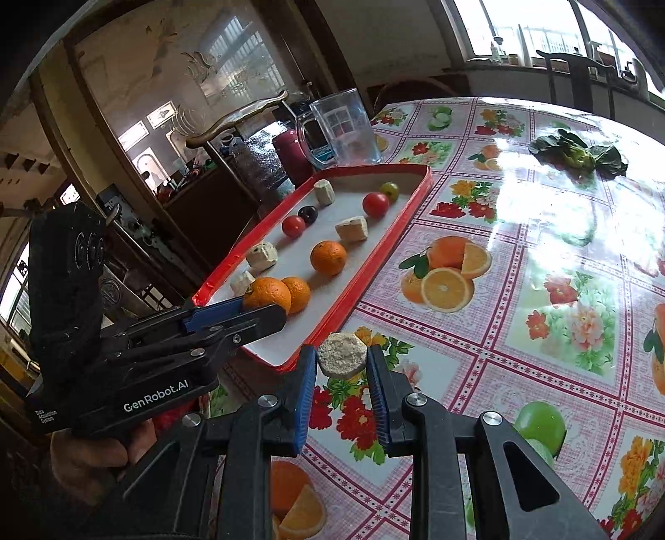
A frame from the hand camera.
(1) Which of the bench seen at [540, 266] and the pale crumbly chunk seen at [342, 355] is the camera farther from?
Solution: The bench
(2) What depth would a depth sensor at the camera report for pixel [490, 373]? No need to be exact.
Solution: 14 centimetres
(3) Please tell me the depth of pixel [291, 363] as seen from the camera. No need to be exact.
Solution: 17 centimetres
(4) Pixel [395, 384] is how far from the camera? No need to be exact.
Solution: 9 centimetres
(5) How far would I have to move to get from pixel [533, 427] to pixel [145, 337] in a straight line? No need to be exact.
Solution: 26 centimetres
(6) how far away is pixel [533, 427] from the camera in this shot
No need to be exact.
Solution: 10 centimetres
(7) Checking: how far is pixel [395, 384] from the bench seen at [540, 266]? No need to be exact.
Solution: 18 centimetres
